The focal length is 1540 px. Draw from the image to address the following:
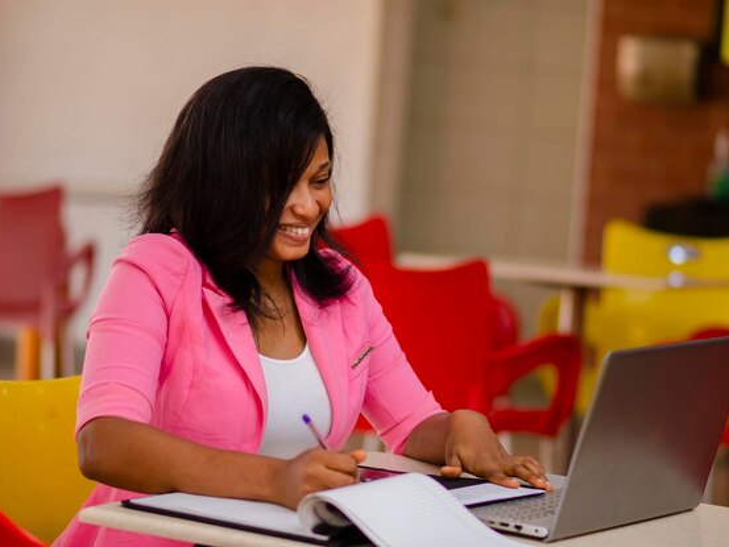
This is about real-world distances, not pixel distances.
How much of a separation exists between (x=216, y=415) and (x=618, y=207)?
20.2ft

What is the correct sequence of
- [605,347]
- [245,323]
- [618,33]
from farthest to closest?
[618,33]
[605,347]
[245,323]

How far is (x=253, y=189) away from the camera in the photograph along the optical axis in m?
2.28

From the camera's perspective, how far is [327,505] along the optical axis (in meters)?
1.75

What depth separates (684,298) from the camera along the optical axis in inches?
232

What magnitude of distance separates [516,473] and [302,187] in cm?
53

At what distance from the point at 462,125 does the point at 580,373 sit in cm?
381

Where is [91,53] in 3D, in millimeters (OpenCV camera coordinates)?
(-1503, -1212, 8473)

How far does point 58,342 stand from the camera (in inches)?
247

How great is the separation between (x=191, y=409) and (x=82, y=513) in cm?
38

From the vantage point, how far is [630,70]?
787 centimetres

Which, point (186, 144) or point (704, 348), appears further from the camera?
point (186, 144)

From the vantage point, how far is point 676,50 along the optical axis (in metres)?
7.79

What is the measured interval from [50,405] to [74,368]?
219 inches

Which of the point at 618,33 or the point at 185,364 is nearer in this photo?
the point at 185,364

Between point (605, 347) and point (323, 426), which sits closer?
point (323, 426)

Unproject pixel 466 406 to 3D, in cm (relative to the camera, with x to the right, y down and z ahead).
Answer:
(28, 37, 424)

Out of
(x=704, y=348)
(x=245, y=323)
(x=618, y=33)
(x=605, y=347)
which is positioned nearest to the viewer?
(x=704, y=348)

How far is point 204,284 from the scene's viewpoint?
7.44 feet

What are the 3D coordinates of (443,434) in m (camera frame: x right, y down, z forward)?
(0.12, 0.24, 2.34)

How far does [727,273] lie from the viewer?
228 inches

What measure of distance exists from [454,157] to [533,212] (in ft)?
1.77

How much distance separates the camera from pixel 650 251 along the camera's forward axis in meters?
6.05
